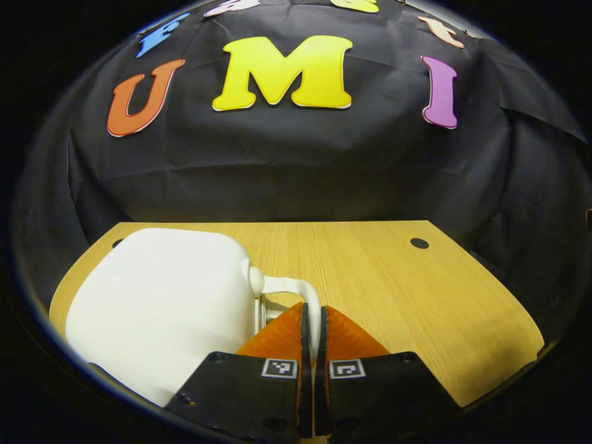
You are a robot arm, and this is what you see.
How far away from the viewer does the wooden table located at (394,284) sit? About 12.8in
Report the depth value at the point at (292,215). About 22.2in
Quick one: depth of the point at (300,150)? About 18.4in
